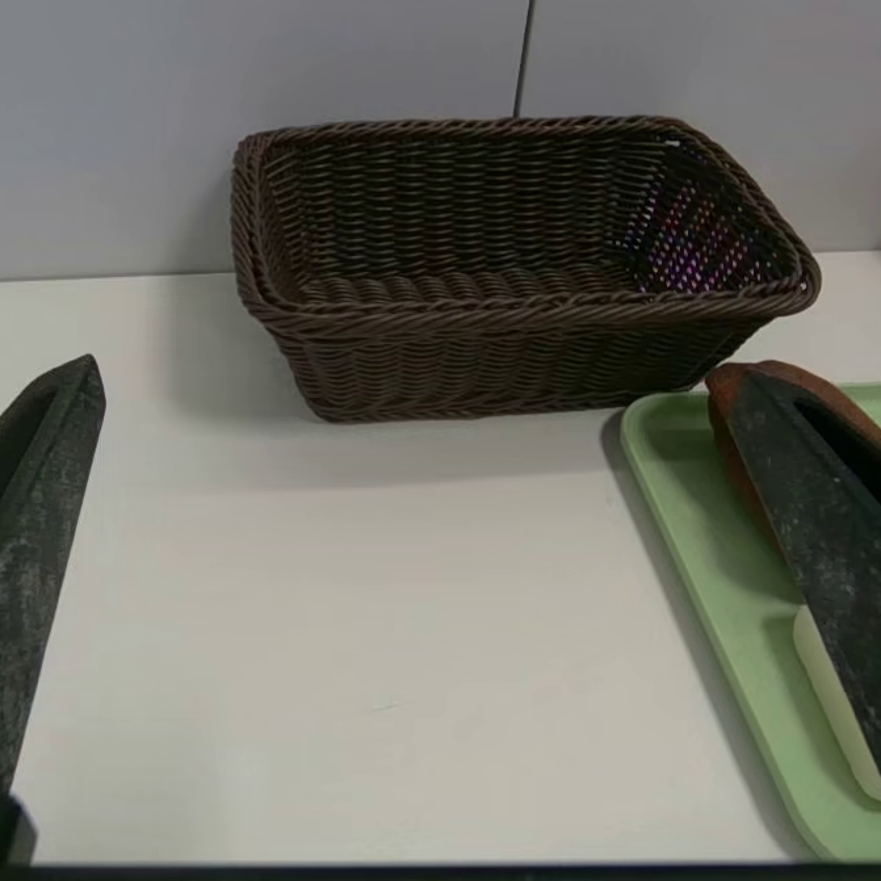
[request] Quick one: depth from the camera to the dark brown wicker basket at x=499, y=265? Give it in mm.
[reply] 589 mm
